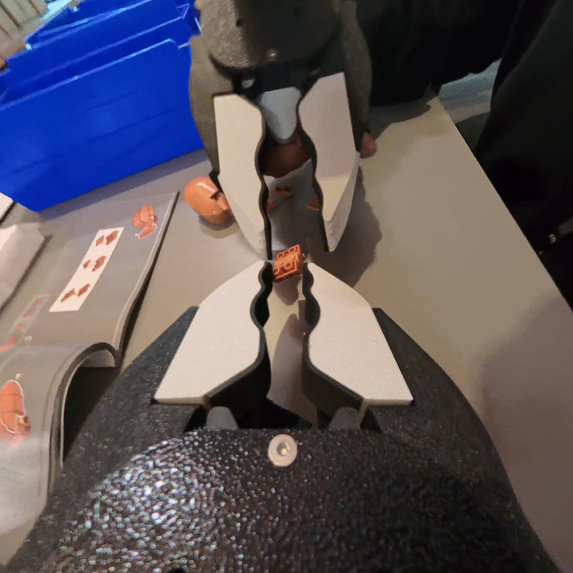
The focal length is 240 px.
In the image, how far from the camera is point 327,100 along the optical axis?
129mm

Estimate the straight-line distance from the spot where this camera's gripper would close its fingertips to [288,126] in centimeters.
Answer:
9.7

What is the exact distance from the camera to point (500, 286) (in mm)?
159

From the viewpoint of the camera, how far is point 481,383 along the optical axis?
13.7 centimetres

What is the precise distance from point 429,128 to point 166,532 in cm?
33.2

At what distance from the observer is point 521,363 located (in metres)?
0.137

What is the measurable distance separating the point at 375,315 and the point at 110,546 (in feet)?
0.280

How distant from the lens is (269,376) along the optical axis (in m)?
0.086

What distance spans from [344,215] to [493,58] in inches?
11.63

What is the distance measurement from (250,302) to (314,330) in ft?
0.094

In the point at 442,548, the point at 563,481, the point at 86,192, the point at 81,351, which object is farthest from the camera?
the point at 86,192

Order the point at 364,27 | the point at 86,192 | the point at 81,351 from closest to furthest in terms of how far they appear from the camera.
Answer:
the point at 81,351 → the point at 364,27 → the point at 86,192

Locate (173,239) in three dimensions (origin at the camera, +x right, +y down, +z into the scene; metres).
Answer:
(-0.116, -0.049, 0.247)

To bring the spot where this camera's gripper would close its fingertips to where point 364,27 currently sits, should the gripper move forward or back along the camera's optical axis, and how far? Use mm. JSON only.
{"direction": "forward", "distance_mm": 62}

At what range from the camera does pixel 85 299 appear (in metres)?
0.223

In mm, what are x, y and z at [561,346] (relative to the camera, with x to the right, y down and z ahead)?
(156, 34, 137)

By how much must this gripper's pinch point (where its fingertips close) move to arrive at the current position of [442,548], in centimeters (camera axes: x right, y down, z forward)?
(2.5, 5.2, -10.5)

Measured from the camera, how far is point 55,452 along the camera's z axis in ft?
0.474

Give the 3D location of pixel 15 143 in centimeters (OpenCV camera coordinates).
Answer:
(-28.5, -15.1, 25.3)

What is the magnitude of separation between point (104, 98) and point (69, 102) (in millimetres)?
32

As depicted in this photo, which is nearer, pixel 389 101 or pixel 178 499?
pixel 178 499

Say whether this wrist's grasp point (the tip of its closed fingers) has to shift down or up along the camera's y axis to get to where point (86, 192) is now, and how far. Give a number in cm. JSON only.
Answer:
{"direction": "up", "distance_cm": 11.5}

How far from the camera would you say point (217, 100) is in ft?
0.436

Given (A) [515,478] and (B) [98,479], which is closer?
(B) [98,479]

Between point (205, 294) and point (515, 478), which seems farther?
point (205, 294)

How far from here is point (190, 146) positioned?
0.311 meters

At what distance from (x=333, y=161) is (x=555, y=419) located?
17.7 cm
